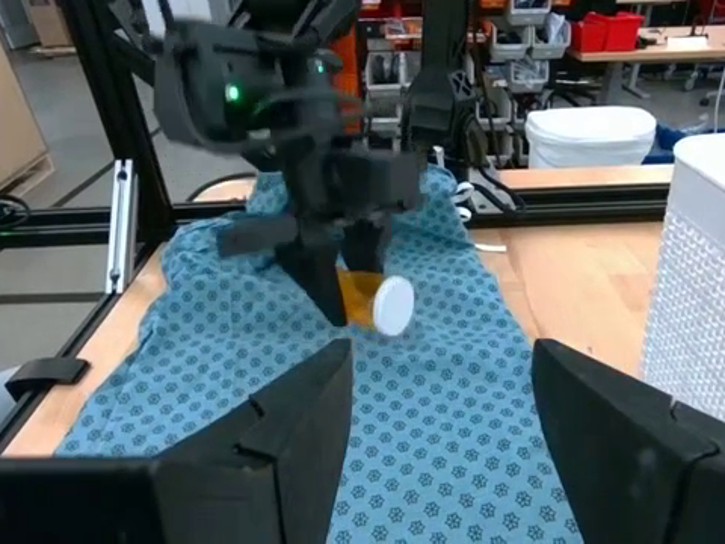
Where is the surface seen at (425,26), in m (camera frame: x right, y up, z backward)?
(0.066, 0.255, -0.506)

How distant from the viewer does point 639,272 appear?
489mm

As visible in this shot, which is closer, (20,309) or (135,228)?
(135,228)

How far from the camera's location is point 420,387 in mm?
378

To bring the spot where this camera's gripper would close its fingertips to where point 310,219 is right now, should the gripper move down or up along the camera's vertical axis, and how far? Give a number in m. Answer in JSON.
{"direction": "up", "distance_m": 0.055}

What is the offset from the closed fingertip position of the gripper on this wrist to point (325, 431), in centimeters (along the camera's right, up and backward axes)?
(-2.4, -0.7, 2.8)

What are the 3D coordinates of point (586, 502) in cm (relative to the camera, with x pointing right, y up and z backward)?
(3.8, -3.9, -7.9)

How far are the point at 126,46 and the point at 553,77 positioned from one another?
181.7 centimetres

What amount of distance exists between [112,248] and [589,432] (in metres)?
0.559

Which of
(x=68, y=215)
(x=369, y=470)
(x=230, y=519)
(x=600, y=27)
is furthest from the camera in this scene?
(x=600, y=27)

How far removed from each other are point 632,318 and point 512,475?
0.218 metres

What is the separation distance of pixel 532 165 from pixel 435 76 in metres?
1.353

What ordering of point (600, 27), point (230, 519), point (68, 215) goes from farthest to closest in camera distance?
point (600, 27), point (68, 215), point (230, 519)

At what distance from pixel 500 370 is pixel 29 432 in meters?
0.361

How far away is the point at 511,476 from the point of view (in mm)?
300

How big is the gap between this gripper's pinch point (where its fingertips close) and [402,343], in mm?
308

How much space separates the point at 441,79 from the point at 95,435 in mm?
455

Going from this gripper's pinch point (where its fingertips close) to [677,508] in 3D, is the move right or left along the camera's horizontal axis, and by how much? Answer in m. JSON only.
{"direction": "right", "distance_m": 0.021}

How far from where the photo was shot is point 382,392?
14.93 inches

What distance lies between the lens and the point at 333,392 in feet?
0.278

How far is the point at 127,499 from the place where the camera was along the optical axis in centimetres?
3.7

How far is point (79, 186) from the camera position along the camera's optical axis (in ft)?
9.633

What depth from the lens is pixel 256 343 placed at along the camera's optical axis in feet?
1.418

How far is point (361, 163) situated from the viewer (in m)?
0.322

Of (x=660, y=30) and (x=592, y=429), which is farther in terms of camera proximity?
(x=660, y=30)

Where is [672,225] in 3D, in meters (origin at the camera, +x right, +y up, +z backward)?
(0.135, 0.020, -0.203)
